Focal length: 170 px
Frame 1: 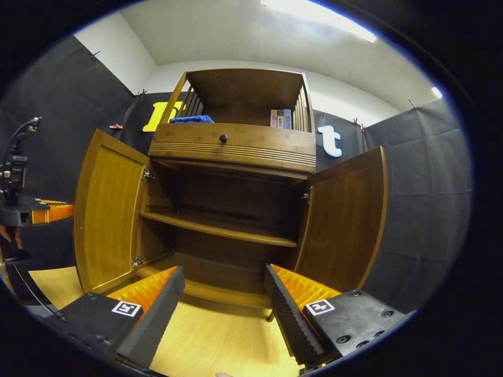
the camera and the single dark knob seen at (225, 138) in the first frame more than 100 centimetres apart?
No

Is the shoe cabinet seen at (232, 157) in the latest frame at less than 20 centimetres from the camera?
No

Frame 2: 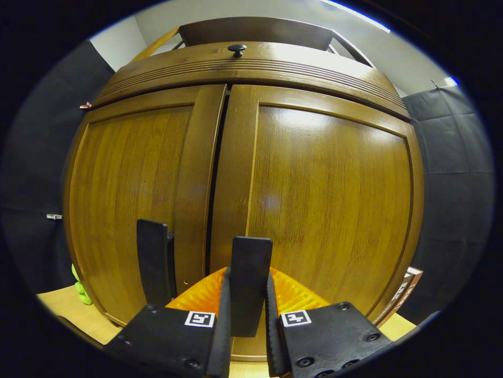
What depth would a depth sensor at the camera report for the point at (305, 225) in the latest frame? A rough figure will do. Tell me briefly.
It's 15 centimetres away.

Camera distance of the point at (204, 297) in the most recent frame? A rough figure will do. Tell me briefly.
Maybe 8 centimetres.

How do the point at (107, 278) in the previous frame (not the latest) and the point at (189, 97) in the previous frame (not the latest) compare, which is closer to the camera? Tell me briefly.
It looks like the point at (107, 278) in the previous frame (not the latest) is nearer.

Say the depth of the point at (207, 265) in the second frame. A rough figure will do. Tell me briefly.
About 15 centimetres.

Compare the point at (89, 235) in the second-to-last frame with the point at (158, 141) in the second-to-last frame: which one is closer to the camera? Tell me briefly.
the point at (89, 235) in the second-to-last frame

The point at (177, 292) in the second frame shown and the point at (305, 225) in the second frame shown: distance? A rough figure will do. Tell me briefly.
Around 16 centimetres.

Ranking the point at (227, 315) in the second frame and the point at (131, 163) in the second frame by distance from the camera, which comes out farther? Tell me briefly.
It would be the point at (131, 163) in the second frame.

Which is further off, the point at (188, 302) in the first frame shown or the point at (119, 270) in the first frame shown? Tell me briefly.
It's the point at (188, 302) in the first frame shown.

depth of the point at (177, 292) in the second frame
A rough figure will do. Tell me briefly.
Approximately 14 centimetres.

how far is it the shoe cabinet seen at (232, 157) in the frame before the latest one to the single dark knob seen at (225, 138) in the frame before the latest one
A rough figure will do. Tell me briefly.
Straight line: 7 centimetres.

